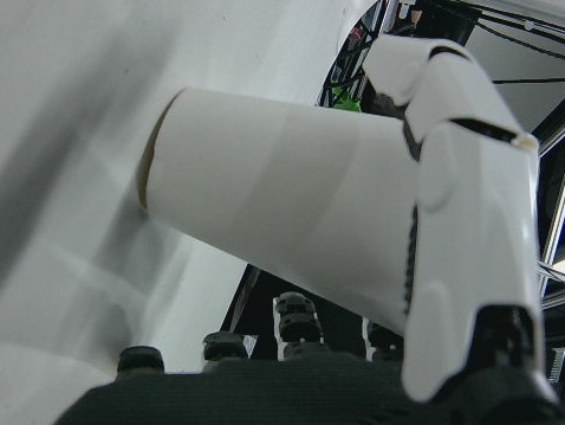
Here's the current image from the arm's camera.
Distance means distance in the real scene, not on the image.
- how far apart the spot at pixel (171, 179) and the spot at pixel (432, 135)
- 0.112 metres
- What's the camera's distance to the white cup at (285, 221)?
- 0.168 metres
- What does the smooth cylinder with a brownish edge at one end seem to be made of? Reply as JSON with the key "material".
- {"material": "paper"}
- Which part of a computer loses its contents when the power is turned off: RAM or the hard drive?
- RAM
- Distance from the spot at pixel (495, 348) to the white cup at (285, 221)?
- 0.099 metres
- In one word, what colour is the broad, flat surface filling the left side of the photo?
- White
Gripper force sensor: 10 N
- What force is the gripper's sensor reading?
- The gripper's force sensor reads 10 N.
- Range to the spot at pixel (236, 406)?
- 0.088 metres
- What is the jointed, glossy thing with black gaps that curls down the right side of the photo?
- A robot finger
